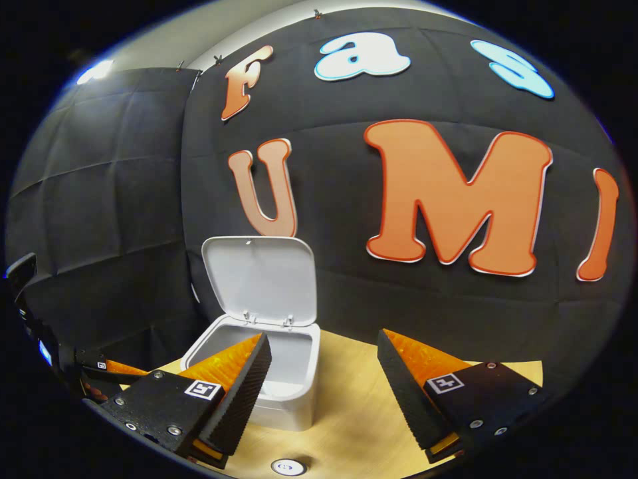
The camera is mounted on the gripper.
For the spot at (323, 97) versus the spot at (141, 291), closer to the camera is the spot at (323, 97).
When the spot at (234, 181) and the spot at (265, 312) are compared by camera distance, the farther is the spot at (234, 181).
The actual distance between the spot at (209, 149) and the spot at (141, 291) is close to 68.3 centimetres.
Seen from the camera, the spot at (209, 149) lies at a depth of 67.1 centimetres.
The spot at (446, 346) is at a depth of 45.1 centimetres.
